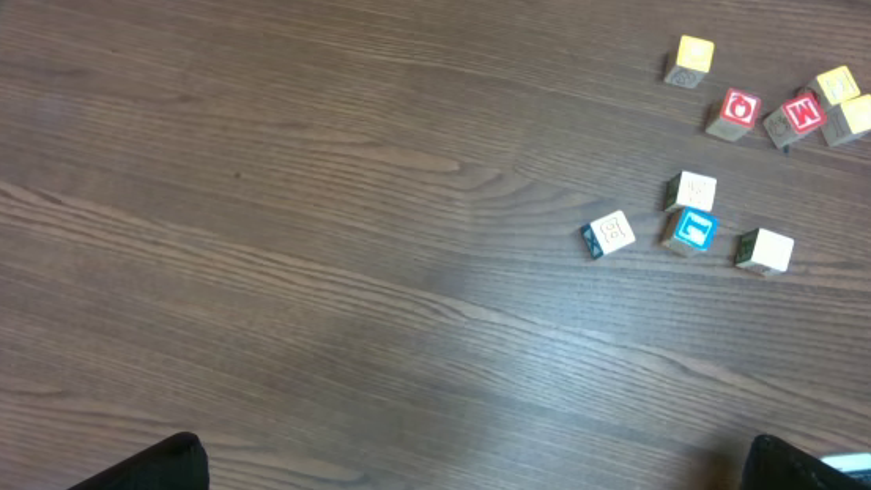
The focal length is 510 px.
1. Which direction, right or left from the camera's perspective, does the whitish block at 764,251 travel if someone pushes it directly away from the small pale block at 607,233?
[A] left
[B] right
B
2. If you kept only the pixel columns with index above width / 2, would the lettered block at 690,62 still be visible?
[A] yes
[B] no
A
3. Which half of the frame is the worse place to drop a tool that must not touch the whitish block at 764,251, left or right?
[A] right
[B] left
A
